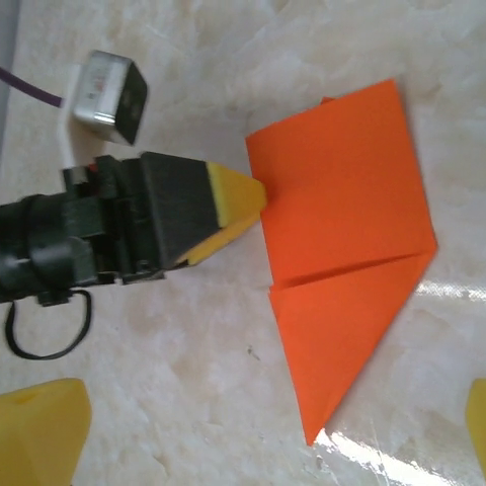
How far apart sideways are the gripper tips and the thin bright orange paper sheet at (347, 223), and in what direction? Answer: 0.041 m to the right
what's the forward distance to the thin bright orange paper sheet from the fingertips along the gripper's pointing direction Answer: 0.146 m
